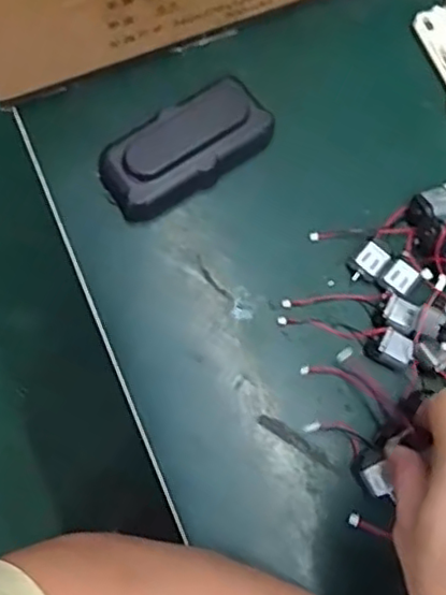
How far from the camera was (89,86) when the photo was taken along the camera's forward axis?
419mm

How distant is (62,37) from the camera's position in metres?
0.37

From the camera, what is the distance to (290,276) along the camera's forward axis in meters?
0.41

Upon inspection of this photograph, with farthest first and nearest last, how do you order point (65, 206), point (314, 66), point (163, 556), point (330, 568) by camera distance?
1. point (314, 66)
2. point (65, 206)
3. point (330, 568)
4. point (163, 556)

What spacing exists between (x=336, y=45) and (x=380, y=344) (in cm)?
20.7

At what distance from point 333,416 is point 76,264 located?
0.18 m

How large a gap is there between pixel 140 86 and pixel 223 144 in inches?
2.67

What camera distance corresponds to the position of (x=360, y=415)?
0.38 metres

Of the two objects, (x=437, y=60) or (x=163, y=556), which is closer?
(x=163, y=556)

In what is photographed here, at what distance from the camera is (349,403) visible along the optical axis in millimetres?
385

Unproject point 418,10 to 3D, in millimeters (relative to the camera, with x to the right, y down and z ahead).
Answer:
(130, -192, 452)

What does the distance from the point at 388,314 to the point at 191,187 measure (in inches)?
5.45

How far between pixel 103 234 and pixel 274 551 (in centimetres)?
20.6

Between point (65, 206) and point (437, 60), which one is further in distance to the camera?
point (437, 60)

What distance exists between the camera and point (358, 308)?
400 mm

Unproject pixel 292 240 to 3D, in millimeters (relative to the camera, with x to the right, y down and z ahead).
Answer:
(43, -36, 413)

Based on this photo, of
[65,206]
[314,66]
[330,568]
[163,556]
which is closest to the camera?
[163,556]

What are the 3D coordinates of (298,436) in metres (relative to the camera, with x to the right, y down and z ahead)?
(0.042, 0.079, 0.377)

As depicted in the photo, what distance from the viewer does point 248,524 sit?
36.2cm

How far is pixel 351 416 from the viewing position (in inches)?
15.10

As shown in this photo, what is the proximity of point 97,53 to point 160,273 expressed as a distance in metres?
0.14

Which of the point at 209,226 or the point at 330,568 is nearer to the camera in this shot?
the point at 330,568

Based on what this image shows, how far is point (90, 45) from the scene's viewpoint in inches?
15.26
